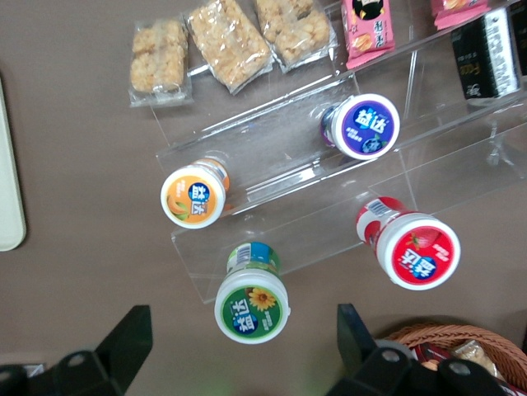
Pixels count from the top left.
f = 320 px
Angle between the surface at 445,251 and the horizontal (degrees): 1 degree
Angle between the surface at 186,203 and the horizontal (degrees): 2 degrees
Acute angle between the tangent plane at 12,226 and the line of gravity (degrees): 86 degrees
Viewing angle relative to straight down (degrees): 12 degrees
